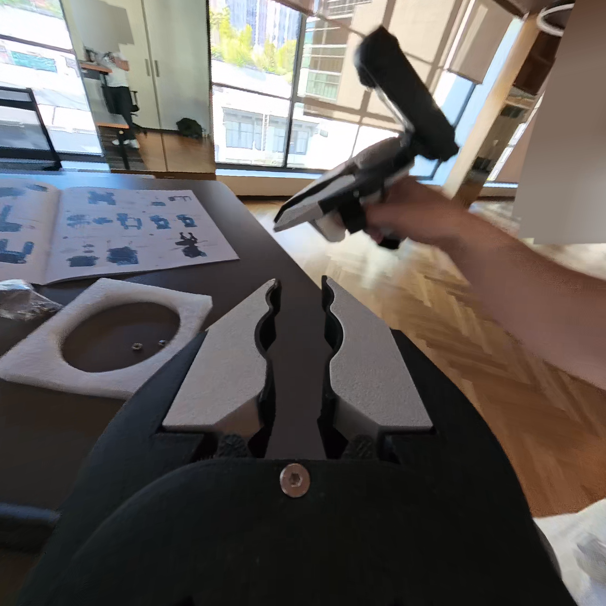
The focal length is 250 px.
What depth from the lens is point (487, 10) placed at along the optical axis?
11.906 feet

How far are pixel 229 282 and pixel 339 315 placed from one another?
246 millimetres

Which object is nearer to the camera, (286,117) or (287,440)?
(287,440)

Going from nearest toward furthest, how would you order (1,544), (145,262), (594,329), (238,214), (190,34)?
(1,544), (594,329), (145,262), (238,214), (190,34)

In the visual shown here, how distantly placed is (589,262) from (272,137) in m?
5.112

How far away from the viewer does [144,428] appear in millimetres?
63

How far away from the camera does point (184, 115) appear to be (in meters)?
2.320

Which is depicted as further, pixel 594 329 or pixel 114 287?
pixel 114 287

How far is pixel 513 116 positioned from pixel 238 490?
22.440 feet

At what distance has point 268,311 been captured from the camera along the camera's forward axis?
0.344 ft

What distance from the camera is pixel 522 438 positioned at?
55.50 inches

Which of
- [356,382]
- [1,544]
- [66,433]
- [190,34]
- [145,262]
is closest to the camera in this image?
[356,382]

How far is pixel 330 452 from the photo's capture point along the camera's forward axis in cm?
18.7

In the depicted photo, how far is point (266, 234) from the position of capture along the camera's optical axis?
0.444 m

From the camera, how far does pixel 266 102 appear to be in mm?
3165

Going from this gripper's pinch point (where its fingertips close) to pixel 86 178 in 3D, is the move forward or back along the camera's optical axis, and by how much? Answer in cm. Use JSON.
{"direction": "forward", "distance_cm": 34.1}

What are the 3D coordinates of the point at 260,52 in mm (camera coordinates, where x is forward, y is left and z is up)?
(2822, 471, 2783)

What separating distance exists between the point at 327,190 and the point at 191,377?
23.2cm

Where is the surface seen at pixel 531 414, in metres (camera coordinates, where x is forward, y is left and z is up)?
(1.543, -1.388, -0.679)

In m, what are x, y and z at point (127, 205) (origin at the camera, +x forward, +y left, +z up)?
(0.428, 0.295, 0.164)

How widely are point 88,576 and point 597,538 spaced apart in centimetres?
31.7

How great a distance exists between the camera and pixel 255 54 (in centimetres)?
281.5

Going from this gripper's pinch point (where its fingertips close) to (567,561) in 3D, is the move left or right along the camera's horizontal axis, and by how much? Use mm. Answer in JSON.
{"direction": "right", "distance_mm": 192}

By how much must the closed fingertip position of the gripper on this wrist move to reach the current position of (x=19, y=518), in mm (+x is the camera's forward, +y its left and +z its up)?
(-28, 138, -120)

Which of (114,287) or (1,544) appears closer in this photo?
(1,544)

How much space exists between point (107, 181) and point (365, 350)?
24.85 inches

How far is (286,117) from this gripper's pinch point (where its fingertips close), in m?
4.055
